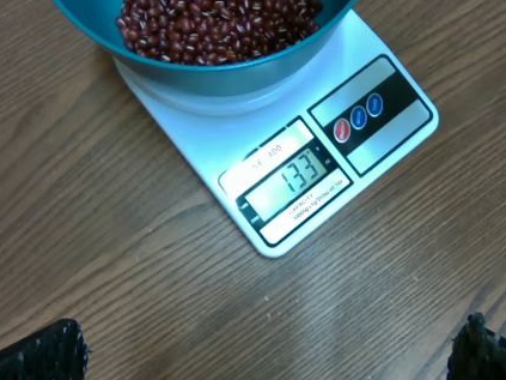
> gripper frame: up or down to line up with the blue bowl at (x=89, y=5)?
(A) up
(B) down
(A)
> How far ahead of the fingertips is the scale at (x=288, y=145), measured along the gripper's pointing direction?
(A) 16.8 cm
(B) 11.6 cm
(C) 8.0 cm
(A)
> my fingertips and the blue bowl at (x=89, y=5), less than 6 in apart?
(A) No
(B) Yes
(A)
